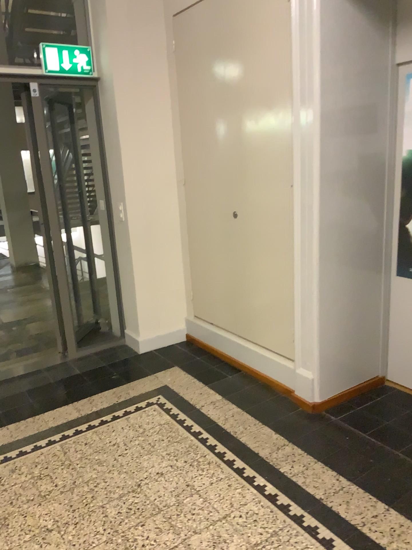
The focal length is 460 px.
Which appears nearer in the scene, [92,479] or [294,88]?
[92,479]

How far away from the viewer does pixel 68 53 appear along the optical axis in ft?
10.8

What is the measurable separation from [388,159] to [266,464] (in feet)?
6.12

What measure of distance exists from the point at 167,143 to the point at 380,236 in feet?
5.75

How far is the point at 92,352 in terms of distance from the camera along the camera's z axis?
3.78 meters

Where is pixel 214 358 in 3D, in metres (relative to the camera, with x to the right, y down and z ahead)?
(0.07, 0.70, 3.56)

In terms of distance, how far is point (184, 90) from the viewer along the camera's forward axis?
3369 millimetres

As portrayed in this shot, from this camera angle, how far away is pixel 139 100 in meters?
3.39

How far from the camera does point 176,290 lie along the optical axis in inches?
151

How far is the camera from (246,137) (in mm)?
2871

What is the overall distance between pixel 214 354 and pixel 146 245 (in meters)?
1.02

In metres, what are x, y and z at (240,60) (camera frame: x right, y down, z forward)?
(0.22, -1.28, 2.80)

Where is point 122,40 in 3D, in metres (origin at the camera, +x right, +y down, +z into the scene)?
(-0.58, -1.61, 3.23)

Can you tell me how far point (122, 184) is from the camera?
11.3ft

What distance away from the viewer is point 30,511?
2064mm

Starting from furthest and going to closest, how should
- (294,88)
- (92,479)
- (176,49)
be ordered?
1. (176,49)
2. (294,88)
3. (92,479)

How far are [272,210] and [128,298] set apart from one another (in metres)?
1.56

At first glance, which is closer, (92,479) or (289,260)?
(92,479)

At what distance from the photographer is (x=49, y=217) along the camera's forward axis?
3.50 metres

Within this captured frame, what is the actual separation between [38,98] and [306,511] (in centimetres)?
333

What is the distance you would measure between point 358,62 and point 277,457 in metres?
2.12

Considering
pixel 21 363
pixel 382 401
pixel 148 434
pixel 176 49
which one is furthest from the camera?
pixel 21 363
